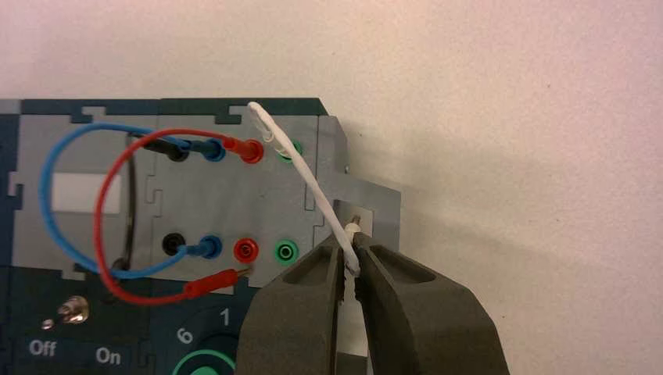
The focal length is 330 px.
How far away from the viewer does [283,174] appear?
0.191 metres

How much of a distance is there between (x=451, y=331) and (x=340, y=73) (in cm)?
24.0

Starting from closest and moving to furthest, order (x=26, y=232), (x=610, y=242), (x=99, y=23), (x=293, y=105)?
(x=293, y=105) < (x=26, y=232) < (x=610, y=242) < (x=99, y=23)

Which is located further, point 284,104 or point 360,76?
point 360,76

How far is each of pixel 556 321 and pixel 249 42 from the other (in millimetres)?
332

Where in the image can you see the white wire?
(306, 180)

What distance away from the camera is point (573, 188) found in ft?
0.809

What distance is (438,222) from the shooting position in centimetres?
26.0

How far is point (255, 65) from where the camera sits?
28.6 centimetres

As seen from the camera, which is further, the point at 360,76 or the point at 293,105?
the point at 360,76

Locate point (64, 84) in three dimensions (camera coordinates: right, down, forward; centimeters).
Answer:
(-25.2, -9.6, 31.3)

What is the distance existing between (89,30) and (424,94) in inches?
12.38

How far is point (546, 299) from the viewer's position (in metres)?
0.247

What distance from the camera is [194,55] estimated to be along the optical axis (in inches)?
11.58

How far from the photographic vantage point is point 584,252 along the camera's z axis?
0.244 meters

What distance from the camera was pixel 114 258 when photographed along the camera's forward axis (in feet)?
0.672

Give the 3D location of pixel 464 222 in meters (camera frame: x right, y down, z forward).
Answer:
(0.104, 0.028, 0.257)

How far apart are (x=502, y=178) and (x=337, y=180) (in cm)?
14.5
